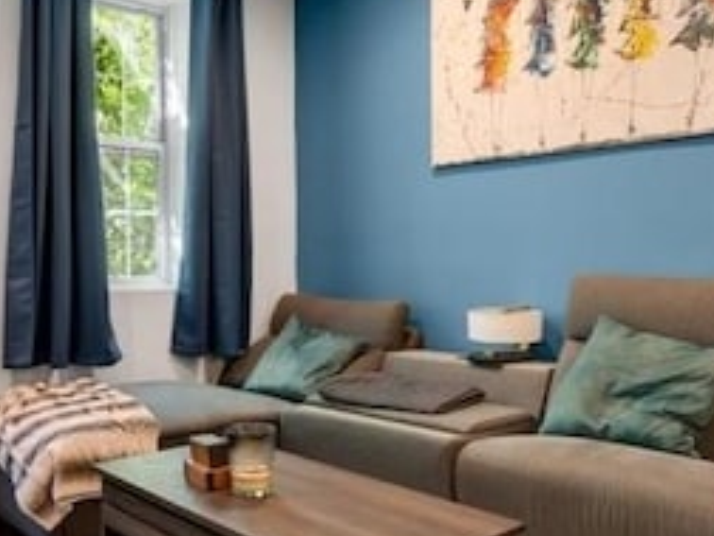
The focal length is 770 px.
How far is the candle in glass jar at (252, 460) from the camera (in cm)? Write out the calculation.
Edges: (253, 421), (251, 499)
Actual size ≈ 19.7 cm
Size in the image = sqrt((253 - 251)^2 + (499 - 421)^2) = 78 px
Distance from the camera = focal length * actual size / size in the image = 770 * 19.7 / 78 = 194.5 cm
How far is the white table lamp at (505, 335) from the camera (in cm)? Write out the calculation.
Edges: (466, 335), (544, 335)
Actual size ≈ 33.1 cm
Size in the image = 544 - 466 = 78 px
Distance from the camera = focal length * actual size / size in the image = 770 * 33.1 / 78 = 326.8 cm
